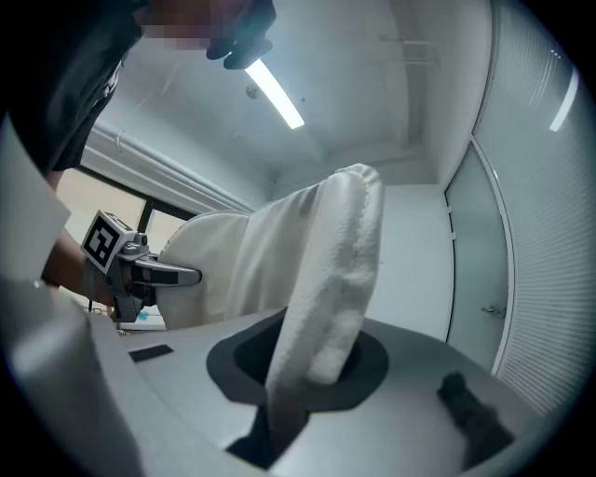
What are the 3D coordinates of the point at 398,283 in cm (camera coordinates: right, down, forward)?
(127.2, 59.3, 153.4)

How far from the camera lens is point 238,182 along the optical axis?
104.94 inches

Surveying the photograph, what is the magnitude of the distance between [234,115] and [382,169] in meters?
2.907

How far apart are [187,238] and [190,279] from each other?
0.059 m

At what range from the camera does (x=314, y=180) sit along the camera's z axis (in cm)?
288.9

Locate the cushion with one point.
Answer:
[326,271]

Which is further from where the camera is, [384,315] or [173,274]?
[384,315]

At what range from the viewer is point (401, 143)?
1.953m

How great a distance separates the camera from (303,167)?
10.345 ft

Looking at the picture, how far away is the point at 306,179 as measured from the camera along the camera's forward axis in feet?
9.808

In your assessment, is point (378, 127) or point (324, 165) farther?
point (324, 165)

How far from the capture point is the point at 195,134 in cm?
180.5

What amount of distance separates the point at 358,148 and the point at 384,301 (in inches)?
112.65

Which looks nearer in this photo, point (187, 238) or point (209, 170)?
point (187, 238)

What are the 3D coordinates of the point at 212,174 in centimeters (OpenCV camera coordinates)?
(-155.6, -113.8, 219.4)

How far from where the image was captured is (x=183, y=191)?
1.865 m

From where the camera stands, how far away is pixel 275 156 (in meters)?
2.936

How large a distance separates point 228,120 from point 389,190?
314.6cm
